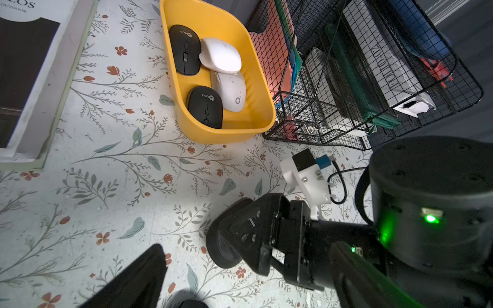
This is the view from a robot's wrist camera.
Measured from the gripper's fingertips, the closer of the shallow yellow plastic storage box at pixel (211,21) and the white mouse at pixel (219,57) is the white mouse.
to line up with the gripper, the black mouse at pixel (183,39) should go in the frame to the right.
